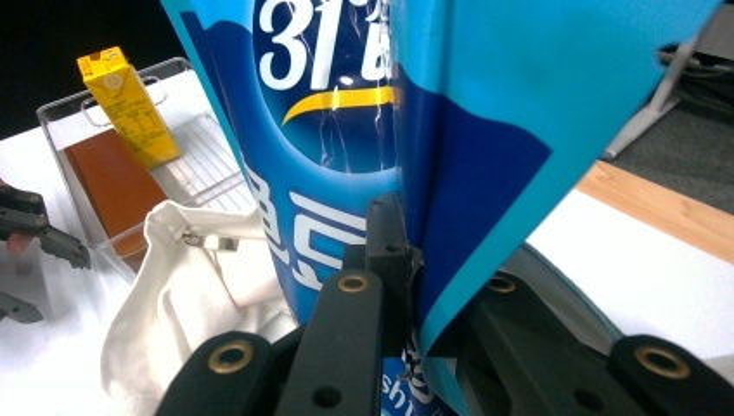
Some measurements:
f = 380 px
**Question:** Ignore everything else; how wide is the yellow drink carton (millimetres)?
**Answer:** 43 millimeters

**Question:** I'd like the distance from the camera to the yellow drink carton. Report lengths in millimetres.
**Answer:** 350 millimeters

